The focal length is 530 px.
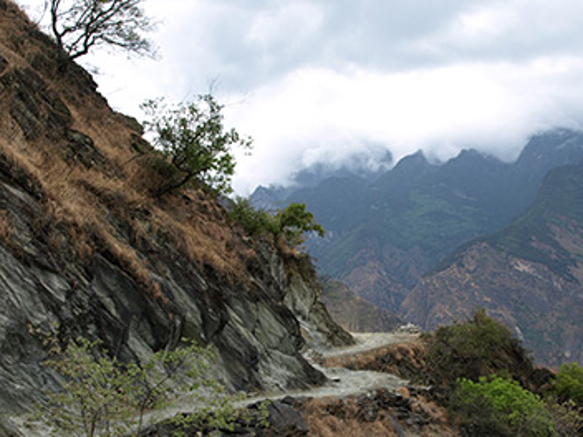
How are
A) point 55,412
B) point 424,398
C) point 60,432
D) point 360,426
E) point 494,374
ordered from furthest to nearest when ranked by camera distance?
point 494,374 > point 424,398 > point 360,426 > point 60,432 > point 55,412

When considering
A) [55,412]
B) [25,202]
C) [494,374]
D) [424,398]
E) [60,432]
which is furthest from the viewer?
[494,374]

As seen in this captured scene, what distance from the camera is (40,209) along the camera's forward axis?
40.4 feet

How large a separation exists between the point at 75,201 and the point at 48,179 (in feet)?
2.60

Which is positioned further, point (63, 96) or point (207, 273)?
point (63, 96)

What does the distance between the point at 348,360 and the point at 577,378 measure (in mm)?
20226

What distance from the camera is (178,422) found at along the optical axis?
726 centimetres

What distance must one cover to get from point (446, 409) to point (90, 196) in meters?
15.8

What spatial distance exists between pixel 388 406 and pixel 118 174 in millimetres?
12394

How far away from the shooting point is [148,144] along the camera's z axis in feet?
76.3

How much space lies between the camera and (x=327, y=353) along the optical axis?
27.7 metres

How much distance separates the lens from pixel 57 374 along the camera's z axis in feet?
32.7

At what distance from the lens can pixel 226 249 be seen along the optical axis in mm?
20646

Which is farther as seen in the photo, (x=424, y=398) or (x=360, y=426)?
(x=424, y=398)

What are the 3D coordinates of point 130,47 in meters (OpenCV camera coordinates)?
(-6.81, -7.20, 24.46)

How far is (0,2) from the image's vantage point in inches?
923

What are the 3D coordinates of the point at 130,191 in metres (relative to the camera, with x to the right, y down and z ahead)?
(-4.96, -0.77, 17.21)

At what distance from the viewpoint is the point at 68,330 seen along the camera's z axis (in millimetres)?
10813

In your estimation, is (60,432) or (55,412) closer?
(55,412)

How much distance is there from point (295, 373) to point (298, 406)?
149 inches

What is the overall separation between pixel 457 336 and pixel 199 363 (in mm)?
26272

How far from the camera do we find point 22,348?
9.78 m

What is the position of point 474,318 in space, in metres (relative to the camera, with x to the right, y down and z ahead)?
(12.09, 6.62, 33.60)
